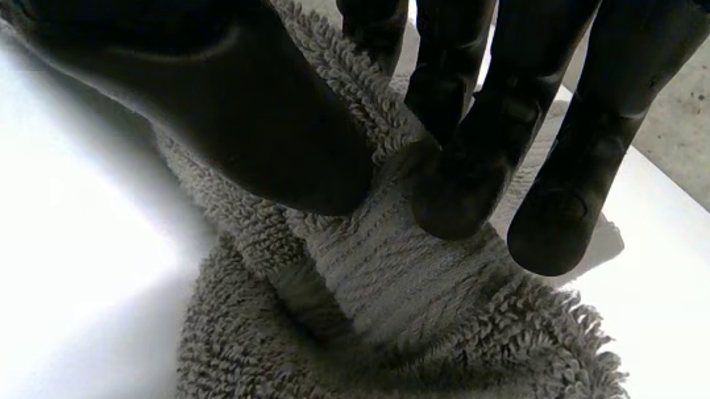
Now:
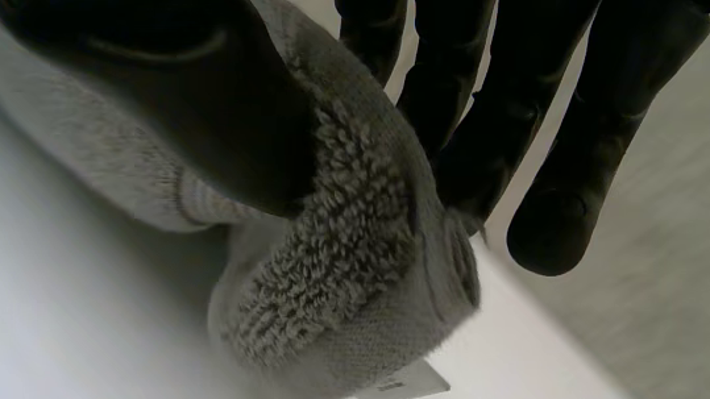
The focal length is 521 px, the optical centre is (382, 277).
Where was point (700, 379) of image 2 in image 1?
out of view
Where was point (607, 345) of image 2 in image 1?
out of view
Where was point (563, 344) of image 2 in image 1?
out of view
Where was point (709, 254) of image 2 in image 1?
out of view
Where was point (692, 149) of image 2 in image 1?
out of view
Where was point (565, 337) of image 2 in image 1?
out of view
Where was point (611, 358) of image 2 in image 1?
out of view
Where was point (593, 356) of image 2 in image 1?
out of view
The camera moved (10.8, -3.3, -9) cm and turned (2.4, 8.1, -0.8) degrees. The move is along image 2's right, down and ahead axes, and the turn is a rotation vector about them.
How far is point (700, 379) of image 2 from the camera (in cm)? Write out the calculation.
In image 1: out of view, so can't triangulate
Estimated depth ~ 59.9 cm
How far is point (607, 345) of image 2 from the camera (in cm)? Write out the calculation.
In image 1: out of view, so can't triangulate
Estimated depth ~ 64.4 cm
